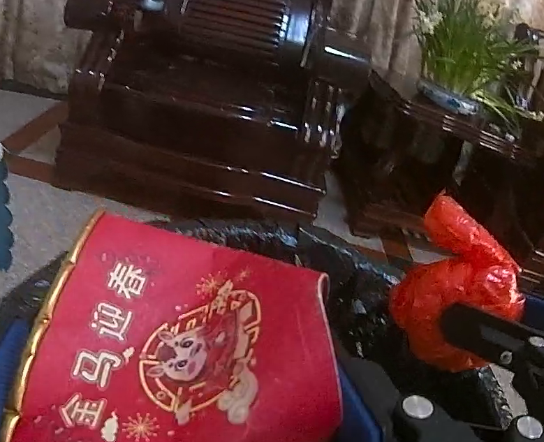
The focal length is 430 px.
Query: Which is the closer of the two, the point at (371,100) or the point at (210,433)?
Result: point at (210,433)
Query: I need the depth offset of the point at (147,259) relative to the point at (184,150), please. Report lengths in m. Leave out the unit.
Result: -1.01
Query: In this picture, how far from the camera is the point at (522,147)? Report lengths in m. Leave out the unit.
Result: 1.34
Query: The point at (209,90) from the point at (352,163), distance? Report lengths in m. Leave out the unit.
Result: 0.66
